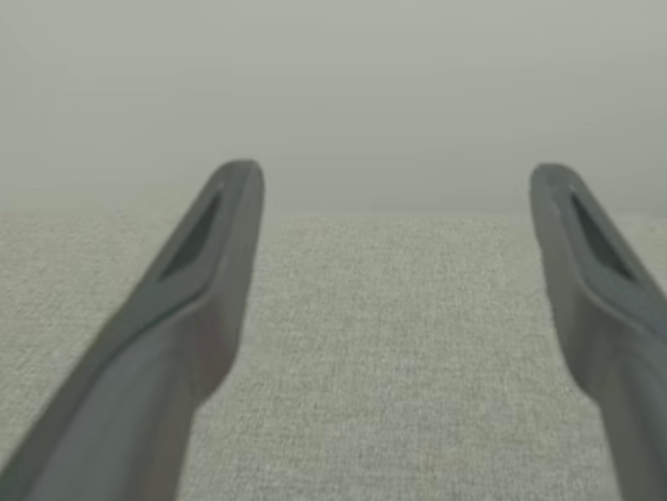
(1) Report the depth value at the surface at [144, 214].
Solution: approx. 43.9 centimeters
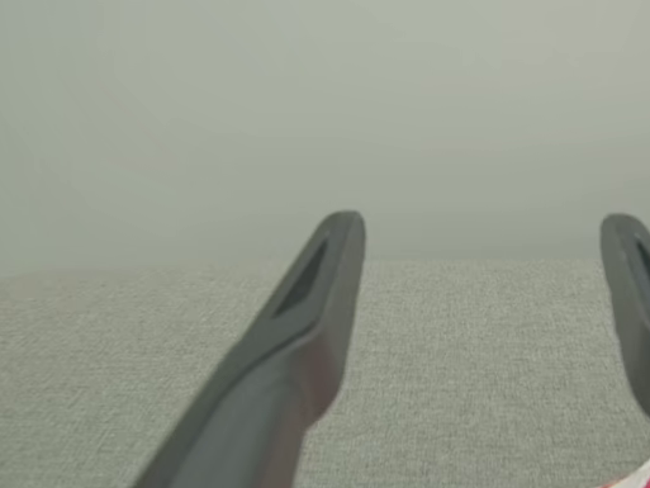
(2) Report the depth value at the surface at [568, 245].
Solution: approx. 66.8 centimeters
